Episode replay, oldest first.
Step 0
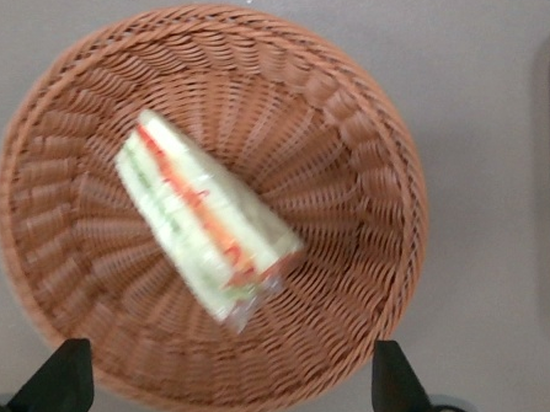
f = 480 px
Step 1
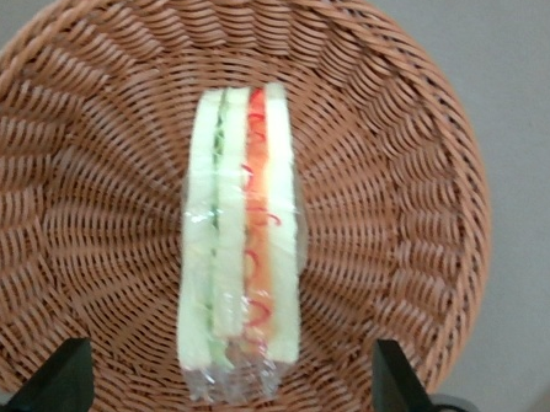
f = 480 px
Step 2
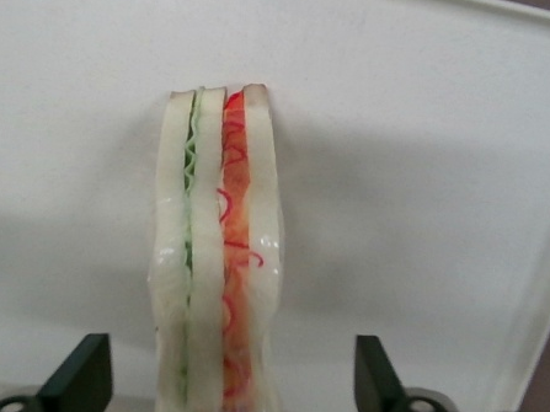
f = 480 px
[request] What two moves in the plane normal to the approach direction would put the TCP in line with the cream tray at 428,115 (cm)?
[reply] 9.3 to the right, 7.9 up
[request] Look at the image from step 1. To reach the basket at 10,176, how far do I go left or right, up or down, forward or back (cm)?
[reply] 13.4 to the left, 4.5 up, 11.4 forward
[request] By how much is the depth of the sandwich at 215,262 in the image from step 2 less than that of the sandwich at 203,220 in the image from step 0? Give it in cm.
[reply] 9.6
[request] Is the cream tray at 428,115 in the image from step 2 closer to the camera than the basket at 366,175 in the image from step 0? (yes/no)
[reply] yes
